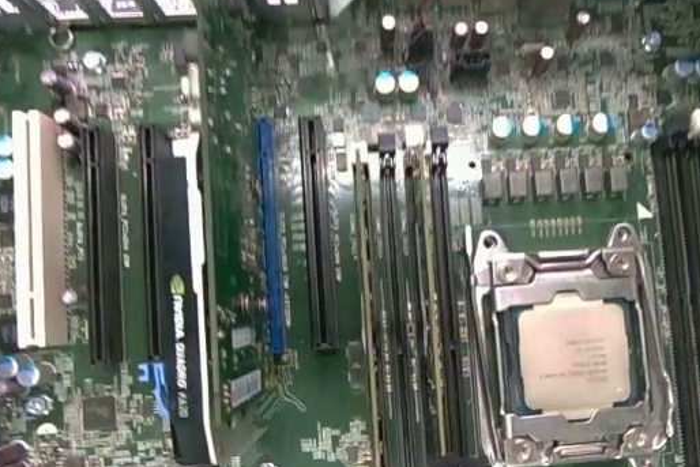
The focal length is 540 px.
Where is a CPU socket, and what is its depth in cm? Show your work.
Position in the image: (574, 360)
Opposite edges: (473, 362), (661, 344)
Size in pixels = √((661 − 473)² + (362 − 344)²) = 189 px
True size ≈ 7.6 cm
Depth = focal length × true size ÷ size in pixels = 540 × 7.6 ÷ 189 = 21.7 cm
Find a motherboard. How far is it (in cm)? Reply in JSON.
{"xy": [331, 104], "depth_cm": 21.7}
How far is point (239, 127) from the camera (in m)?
0.172
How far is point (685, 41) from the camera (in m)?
0.230
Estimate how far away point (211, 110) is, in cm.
14.7
